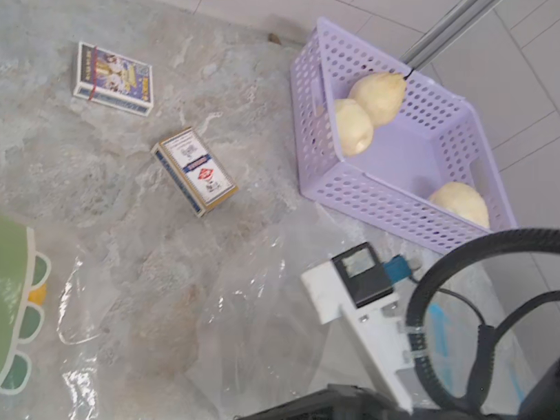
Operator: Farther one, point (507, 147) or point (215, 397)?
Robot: The farther one is point (507, 147).
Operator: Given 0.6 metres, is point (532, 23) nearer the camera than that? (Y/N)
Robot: N
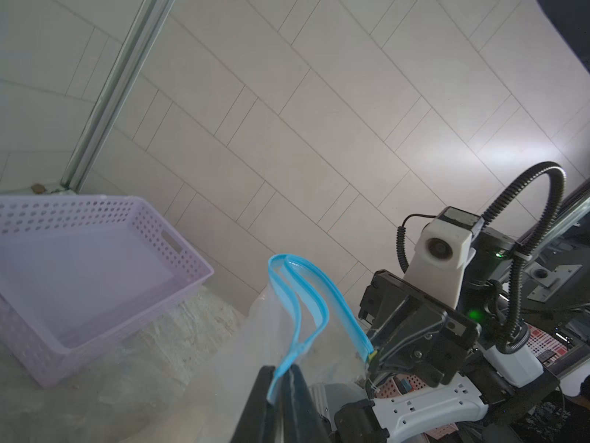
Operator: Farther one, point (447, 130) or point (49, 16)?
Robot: The farther one is point (447, 130).
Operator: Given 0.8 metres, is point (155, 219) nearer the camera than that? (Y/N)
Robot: Y
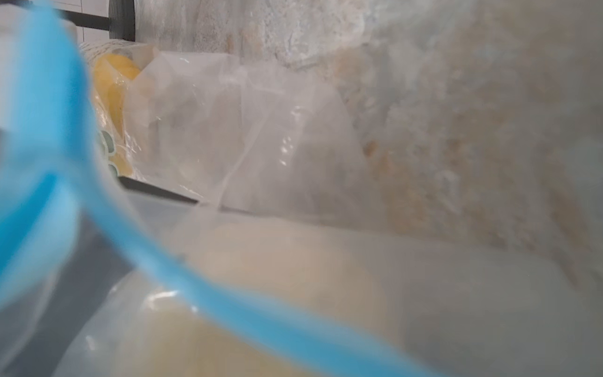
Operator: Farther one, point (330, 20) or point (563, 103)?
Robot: The farther one is point (330, 20).
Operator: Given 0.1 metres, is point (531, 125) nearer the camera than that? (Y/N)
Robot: Y
